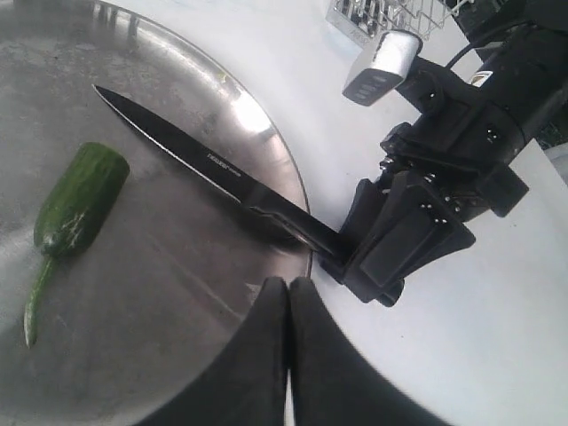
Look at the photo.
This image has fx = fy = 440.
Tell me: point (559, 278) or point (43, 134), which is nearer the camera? point (43, 134)
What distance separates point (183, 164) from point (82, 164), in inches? 2.8 inches
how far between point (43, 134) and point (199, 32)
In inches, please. 6.2 inches
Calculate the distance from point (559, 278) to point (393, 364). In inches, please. 11.6 inches
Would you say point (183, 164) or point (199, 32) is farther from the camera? point (199, 32)
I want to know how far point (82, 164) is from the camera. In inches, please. 8.5 inches
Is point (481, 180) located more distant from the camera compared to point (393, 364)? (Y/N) N
